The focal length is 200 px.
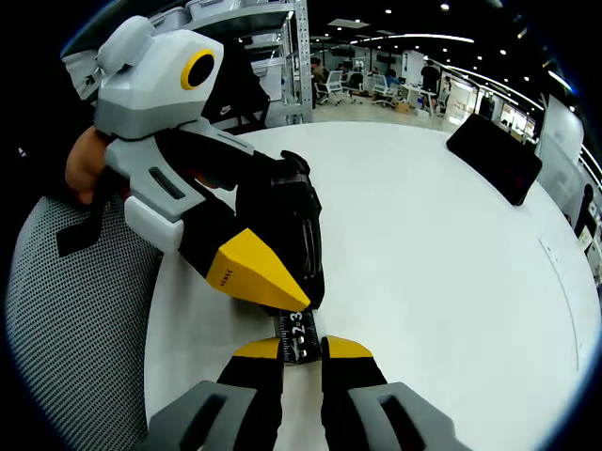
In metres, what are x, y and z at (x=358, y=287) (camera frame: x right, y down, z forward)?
(0.045, 0.040, 0.152)

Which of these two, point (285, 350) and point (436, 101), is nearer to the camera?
point (285, 350)

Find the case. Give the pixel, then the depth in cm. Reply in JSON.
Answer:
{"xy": [293, 221], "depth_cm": 9.2}

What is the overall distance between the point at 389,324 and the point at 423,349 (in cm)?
3.6

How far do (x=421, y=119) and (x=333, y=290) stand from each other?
4281mm

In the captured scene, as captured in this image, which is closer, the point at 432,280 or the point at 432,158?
the point at 432,280

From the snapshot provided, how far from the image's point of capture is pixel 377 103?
339.9cm

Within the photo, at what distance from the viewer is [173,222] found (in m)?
0.076

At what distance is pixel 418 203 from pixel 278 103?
0.949m

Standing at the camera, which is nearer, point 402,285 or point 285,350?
point 285,350

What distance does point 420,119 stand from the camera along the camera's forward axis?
2883 mm

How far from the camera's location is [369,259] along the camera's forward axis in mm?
168

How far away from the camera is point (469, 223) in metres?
0.190

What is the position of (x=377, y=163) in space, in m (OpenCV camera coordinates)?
(0.113, -0.113, 0.273)

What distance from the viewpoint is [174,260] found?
7.02 inches

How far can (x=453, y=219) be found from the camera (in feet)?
0.638

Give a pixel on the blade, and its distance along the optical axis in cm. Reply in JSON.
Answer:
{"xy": [296, 336], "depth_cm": 10.7}

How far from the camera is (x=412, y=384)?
0.097 metres

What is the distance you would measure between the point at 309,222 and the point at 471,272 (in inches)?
7.20
